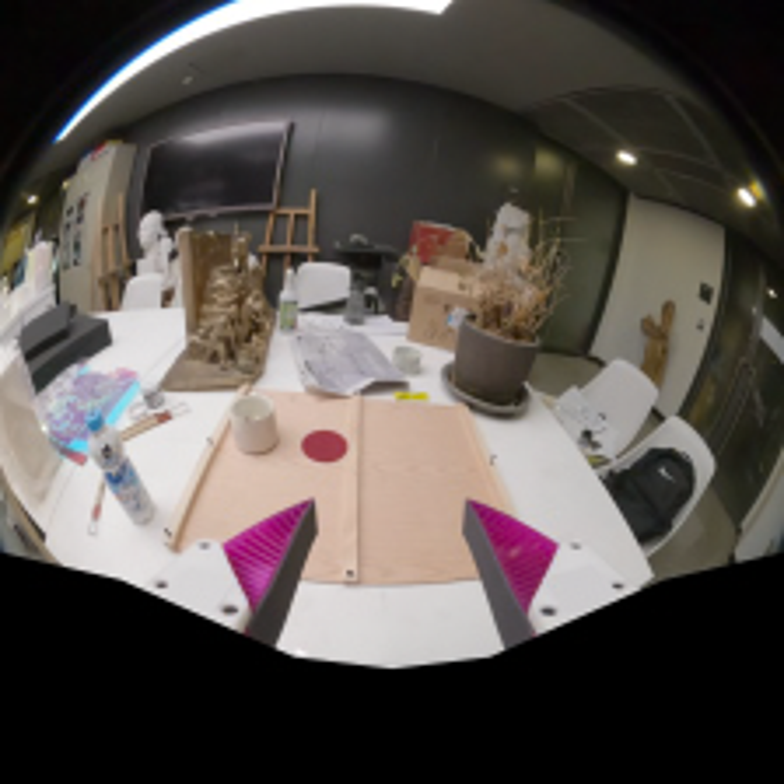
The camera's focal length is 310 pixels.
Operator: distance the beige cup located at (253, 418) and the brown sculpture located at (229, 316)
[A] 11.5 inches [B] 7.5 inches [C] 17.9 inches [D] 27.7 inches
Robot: [A] 11.5 inches
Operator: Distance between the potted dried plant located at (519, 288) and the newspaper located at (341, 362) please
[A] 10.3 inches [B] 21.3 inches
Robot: [B] 21.3 inches
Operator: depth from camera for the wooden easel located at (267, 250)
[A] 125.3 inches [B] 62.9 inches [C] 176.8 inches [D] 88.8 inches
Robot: [D] 88.8 inches
